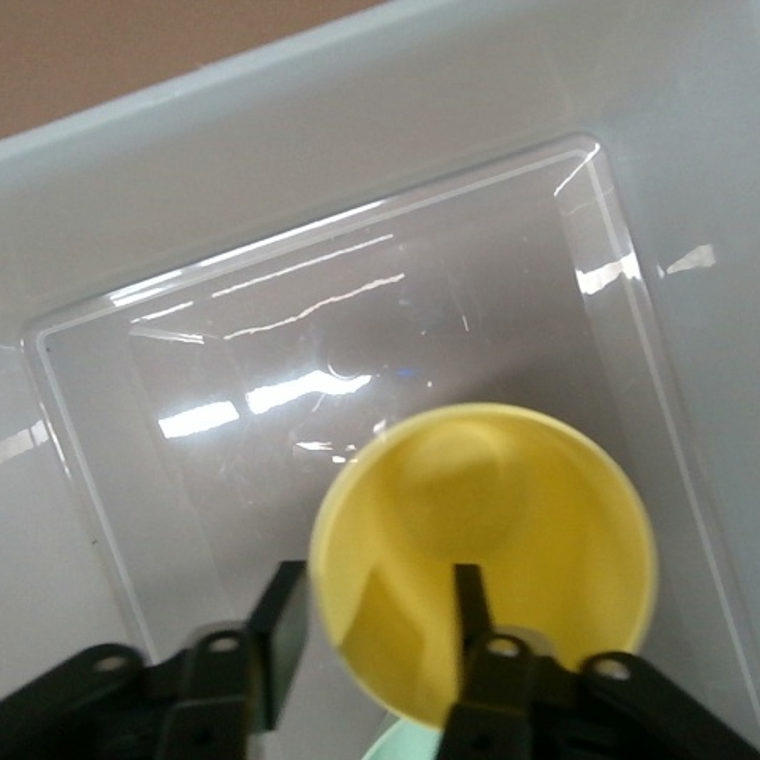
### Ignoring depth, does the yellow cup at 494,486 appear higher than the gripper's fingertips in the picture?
yes

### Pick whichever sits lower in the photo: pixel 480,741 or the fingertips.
pixel 480,741

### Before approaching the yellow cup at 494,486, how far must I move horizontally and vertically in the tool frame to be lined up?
1.4 in right and 1.0 in up

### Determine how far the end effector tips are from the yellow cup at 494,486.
~2.4 in

